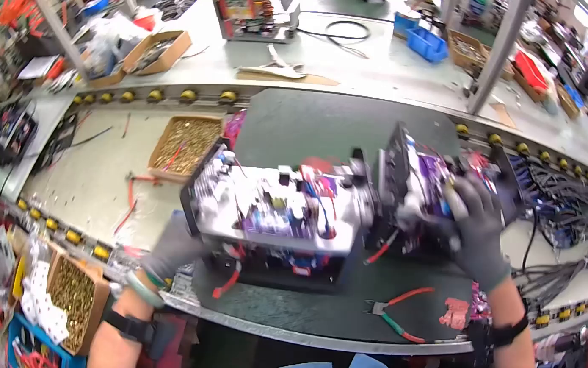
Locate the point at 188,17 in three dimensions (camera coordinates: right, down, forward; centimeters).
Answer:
(-51.8, -85.9, 104.9)

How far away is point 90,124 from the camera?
0.808 m

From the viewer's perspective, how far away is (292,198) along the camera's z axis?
39.8 cm

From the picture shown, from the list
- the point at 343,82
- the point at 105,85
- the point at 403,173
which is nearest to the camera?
the point at 403,173

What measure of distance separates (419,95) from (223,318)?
2.542 feet

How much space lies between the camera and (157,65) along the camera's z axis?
0.764 m

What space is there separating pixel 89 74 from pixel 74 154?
0.356 metres

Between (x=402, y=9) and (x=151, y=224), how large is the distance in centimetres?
144.8

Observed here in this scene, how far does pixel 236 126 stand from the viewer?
28.18 inches

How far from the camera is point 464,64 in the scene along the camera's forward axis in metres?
0.645

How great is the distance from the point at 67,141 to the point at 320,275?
43.85 inches

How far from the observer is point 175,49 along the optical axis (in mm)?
791

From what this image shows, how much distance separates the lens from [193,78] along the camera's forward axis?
2.566 ft

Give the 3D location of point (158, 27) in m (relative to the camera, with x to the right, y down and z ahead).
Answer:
(-0.650, -0.782, 0.987)

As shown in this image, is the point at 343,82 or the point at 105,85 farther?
the point at 105,85

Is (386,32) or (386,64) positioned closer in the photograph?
(386,64)

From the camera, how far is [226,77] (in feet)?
2.516

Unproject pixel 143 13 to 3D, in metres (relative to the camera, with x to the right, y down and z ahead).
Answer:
(-0.724, -0.861, 0.922)

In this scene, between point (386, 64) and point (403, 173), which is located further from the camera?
point (386, 64)

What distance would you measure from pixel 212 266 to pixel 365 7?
1.278m

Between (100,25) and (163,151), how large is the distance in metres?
0.784

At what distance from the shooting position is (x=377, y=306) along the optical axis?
0.421 meters

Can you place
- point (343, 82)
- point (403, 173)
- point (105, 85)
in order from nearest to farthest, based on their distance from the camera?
point (403, 173) → point (343, 82) → point (105, 85)
